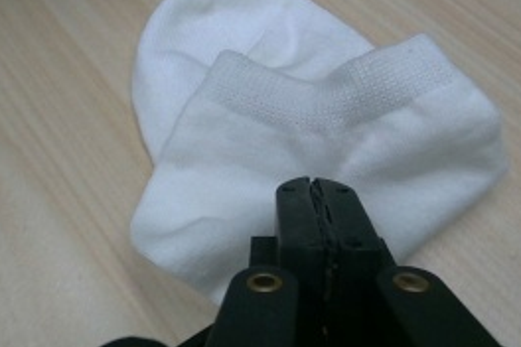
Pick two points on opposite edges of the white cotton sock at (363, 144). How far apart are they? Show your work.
True size ≈ 8.4 cm
Edges: (144, 193), (499, 114)
Size in pixels = √((499 − 144)² + (193 − 114)²) = 364 px
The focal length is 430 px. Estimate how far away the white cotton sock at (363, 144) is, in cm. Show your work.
Distance = focal length × true size / size in pixels = 430 × 8.4 / 364 = 9.9 cm
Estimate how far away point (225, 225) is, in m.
0.10
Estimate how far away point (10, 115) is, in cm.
13.1
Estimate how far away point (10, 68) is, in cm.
13.8
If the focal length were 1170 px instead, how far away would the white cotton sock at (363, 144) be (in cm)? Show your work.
Distance = focal length × true size / size in pixels = 1170 × 8.4 / 364 = 27.0 cm
